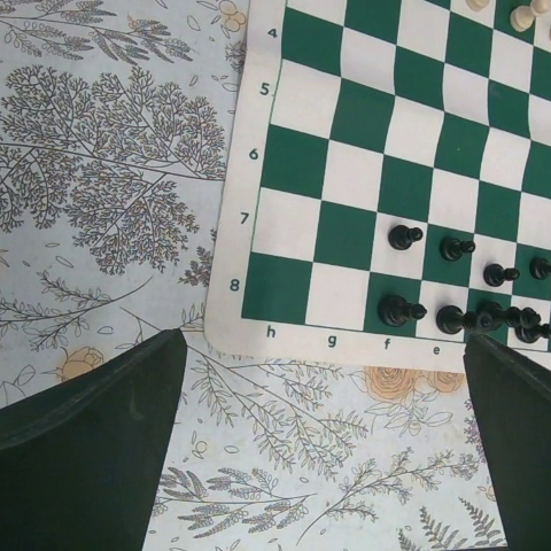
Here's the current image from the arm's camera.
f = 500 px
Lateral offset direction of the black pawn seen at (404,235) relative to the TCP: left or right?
Right
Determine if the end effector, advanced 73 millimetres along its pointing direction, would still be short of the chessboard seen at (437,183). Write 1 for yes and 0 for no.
1
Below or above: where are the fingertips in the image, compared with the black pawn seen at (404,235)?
Below
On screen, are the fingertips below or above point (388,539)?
Above
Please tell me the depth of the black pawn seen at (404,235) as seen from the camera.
303 millimetres
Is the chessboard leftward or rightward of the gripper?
Right
